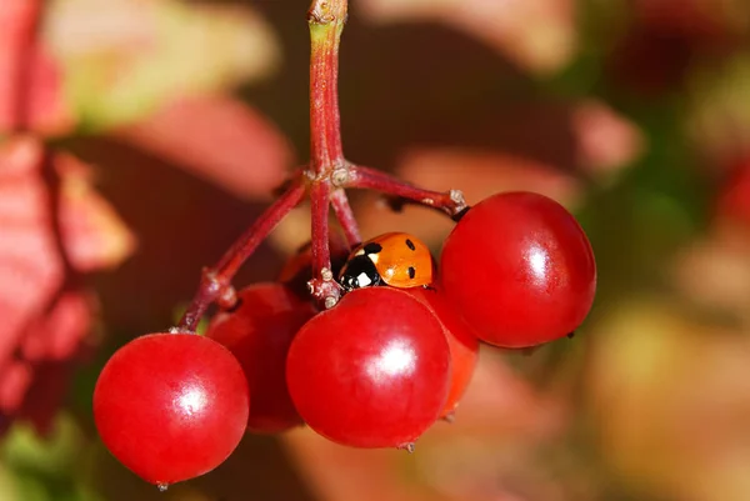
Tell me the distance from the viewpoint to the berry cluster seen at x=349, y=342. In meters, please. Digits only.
0.076
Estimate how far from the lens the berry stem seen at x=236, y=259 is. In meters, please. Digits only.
0.085
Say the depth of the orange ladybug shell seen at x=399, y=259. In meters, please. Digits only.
0.083
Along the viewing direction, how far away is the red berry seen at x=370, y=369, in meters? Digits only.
0.075
